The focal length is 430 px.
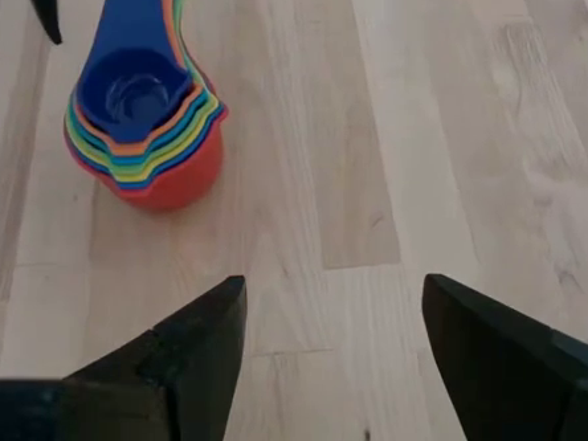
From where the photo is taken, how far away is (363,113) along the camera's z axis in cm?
30.3

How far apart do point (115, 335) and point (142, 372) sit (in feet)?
0.678

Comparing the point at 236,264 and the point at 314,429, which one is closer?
the point at 314,429

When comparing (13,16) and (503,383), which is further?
(13,16)

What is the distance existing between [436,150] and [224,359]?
0.247 meters

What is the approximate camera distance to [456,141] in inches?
11.63

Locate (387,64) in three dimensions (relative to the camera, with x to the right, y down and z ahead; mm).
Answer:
(69, -116, 319)

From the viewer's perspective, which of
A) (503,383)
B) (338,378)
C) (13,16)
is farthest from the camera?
(13,16)

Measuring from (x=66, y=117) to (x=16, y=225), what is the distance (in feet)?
0.302

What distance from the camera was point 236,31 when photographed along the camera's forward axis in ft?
1.078

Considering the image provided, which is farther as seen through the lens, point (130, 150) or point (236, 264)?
point (236, 264)

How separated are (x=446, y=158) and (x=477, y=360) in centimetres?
23.1

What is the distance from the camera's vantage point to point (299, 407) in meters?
0.233

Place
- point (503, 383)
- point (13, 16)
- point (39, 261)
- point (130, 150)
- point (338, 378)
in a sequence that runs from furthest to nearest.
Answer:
point (13, 16) > point (39, 261) > point (338, 378) > point (130, 150) > point (503, 383)

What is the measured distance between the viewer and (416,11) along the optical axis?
0.340 m

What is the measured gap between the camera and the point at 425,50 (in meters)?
0.324

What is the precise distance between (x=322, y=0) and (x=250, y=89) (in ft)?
0.337

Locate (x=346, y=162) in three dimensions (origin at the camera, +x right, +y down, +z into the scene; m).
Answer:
(0.035, -0.039, 0.288)

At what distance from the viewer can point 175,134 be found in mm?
219

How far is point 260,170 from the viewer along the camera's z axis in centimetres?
28.5

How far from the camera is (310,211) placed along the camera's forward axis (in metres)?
0.275

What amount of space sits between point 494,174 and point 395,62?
109 mm

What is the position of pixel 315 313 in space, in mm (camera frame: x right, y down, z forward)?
(13, 54, 251)
